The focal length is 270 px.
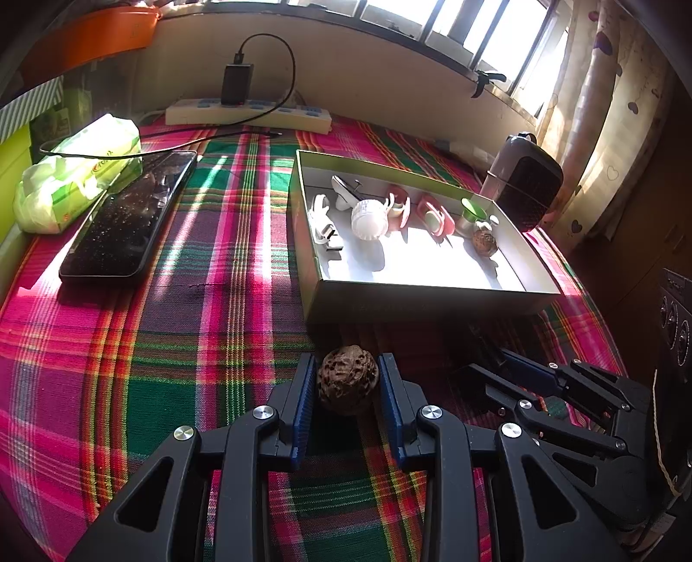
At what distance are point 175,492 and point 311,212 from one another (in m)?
0.197

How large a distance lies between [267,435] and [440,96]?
0.637m

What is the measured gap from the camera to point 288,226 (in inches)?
7.49

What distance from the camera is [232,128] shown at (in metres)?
0.295

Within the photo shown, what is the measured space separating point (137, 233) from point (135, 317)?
0.059 metres

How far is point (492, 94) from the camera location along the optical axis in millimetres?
428

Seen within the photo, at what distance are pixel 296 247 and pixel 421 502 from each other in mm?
167

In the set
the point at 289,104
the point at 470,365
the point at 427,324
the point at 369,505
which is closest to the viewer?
the point at 369,505

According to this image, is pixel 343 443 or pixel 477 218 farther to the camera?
pixel 477 218

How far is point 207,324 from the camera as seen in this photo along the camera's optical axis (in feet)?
0.414

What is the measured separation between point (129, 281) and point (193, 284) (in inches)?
1.65

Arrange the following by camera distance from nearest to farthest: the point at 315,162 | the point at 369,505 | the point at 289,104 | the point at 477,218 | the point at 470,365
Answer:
the point at 369,505 → the point at 470,365 → the point at 315,162 → the point at 477,218 → the point at 289,104

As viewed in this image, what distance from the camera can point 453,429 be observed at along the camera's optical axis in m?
0.068

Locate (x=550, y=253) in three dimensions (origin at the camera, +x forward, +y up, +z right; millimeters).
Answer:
(369, 73, 365)

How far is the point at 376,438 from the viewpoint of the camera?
11.6 centimetres

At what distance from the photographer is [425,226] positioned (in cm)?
24.8

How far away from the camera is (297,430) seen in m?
0.073

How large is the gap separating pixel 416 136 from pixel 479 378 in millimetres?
560

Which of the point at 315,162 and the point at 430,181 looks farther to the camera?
the point at 430,181

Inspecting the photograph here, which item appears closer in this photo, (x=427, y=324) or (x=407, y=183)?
(x=427, y=324)

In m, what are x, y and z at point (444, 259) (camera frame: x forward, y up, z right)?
(0.223, 0.030, 0.087)

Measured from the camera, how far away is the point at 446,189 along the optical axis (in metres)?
0.259

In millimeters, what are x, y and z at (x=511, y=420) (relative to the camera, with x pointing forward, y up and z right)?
(103, -63, 83)
